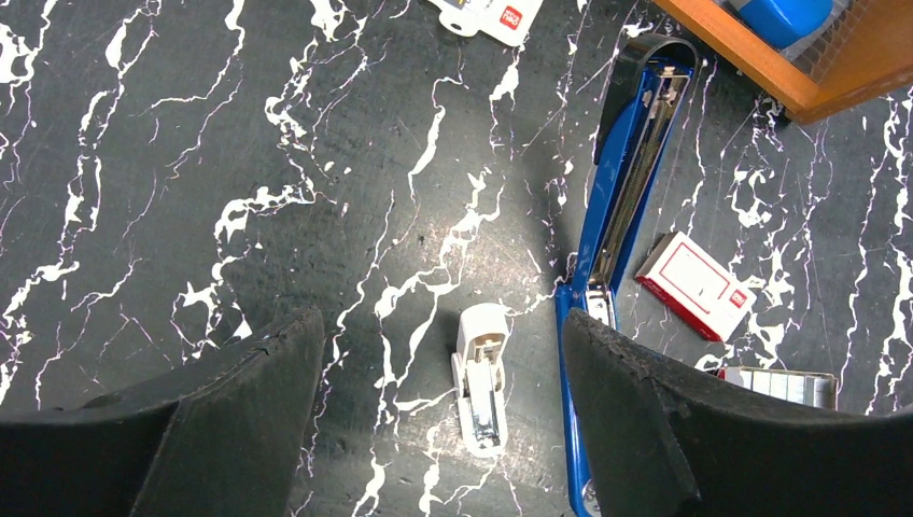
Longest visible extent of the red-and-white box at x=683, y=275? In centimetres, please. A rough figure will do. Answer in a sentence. Lengthwise, the red-and-white box at x=683, y=275 comes in at around 7 centimetres.
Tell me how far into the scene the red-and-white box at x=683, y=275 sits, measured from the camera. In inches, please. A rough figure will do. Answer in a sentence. The red-and-white box at x=683, y=275 has a depth from the camera of 12 inches.
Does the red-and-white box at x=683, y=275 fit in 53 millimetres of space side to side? yes
